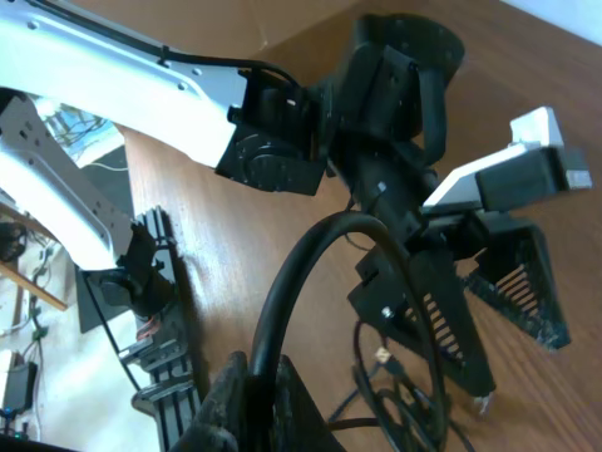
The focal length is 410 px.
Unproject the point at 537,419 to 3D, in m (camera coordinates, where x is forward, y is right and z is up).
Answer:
(0.402, 0.222, -0.183)

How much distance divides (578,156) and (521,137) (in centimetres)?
3.1

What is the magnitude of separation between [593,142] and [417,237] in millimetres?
462

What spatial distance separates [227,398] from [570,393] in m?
0.451

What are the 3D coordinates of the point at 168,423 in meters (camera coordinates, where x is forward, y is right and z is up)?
(0.468, -0.157, -0.234)

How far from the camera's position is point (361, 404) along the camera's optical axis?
448 mm

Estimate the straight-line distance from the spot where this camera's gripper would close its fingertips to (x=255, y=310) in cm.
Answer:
46.6

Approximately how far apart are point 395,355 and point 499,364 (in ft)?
0.339

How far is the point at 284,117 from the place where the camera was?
296mm

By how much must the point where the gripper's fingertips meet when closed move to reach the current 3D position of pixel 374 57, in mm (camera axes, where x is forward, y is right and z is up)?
(157, 53, 137)

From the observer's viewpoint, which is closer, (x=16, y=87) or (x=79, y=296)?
(x=16, y=87)

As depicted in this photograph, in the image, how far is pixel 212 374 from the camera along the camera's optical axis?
0.511 metres

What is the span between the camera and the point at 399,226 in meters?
0.255

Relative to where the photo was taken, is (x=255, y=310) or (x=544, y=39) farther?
(x=544, y=39)

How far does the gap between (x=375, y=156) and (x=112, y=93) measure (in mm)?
186

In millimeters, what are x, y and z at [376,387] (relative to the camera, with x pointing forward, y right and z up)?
(453, 82, -176)

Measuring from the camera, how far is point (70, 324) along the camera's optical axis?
1.669 meters

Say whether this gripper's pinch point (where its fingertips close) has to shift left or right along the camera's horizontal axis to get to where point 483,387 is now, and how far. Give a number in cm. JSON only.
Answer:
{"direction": "right", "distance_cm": 10.3}

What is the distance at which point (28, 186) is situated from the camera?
1.098 feet

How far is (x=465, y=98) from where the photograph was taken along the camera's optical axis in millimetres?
678

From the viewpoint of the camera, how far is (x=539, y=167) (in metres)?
0.223

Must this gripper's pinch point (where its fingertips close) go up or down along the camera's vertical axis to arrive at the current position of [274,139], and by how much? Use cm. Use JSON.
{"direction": "up", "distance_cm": 9.4}

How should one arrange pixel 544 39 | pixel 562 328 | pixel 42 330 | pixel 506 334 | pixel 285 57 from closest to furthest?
1. pixel 562 328
2. pixel 506 334
3. pixel 544 39
4. pixel 285 57
5. pixel 42 330

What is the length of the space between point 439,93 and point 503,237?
0.112 metres

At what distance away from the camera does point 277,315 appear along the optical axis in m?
0.092

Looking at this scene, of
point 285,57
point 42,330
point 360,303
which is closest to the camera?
point 360,303

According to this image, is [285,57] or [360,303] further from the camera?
[285,57]
